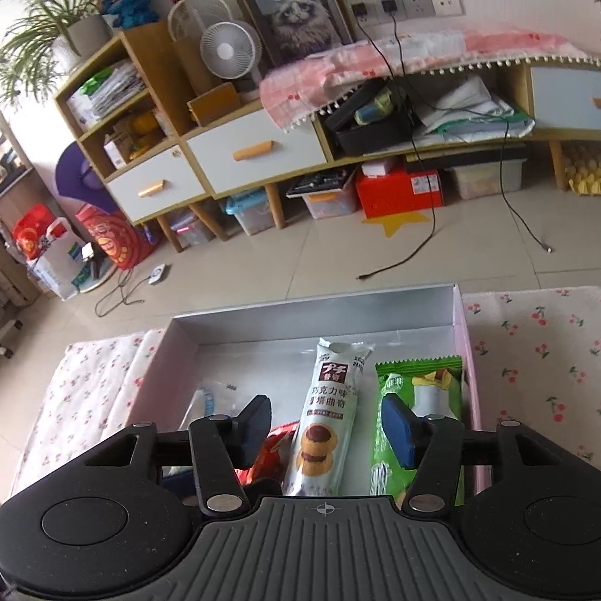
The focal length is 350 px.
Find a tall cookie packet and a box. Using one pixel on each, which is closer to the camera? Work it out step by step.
Tall cookie packet: pixel (327, 420), depth ≈ 20.8 cm
Box: pixel (394, 193), depth ≈ 87.7 cm
Depths: 20.8 < 87.7
Closer to the camera: tall cookie packet
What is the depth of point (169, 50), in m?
0.713
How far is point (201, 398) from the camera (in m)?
0.254
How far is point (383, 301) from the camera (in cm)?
25.0
